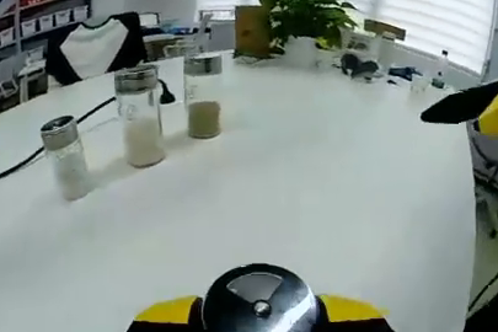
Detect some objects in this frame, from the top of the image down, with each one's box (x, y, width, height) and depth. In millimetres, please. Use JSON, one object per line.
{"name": "brown cardboard box", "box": [235, 5, 36, 53], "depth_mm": 946}
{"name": "white storage bin", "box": [73, 5, 16, 17], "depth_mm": 2825}
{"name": "black and white chair", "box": [45, 12, 101, 77], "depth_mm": 817}
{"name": "brown cardboard box", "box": [364, 18, 42, 23], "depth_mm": 1432}

